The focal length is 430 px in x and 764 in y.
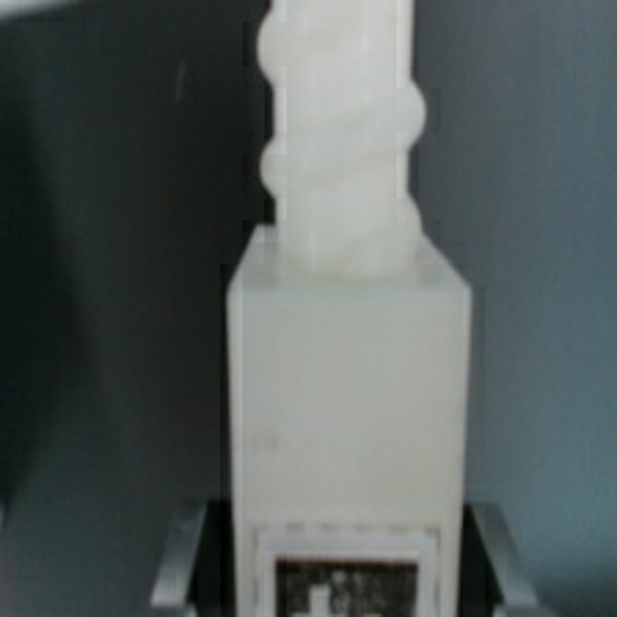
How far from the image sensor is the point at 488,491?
13.8 cm

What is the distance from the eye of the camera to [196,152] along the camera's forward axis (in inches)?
4.61

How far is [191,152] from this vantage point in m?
0.117

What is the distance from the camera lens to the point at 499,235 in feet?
0.409

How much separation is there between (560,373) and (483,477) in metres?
0.029

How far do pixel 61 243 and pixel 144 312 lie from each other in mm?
24

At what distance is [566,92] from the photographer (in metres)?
0.119

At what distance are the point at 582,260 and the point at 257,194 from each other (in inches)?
3.72

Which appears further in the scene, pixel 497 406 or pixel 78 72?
pixel 497 406

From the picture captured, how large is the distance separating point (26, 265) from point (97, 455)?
3.6cm

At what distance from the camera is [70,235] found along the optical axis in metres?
0.119

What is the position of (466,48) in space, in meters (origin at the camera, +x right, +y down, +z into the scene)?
(0.041, -0.038, 0.116)

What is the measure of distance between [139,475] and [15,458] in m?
0.036

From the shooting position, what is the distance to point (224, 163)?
0.387ft

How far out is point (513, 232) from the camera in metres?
0.125

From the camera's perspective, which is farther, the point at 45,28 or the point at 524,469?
the point at 524,469

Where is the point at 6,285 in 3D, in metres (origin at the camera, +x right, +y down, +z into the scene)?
(-0.084, -0.003, 0.120)

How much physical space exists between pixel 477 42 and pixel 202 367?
0.091 metres

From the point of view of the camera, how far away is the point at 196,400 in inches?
5.06

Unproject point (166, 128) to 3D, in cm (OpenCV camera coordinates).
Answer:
(-3.9, -2.6, 11.6)

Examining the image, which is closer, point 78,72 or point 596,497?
point 78,72
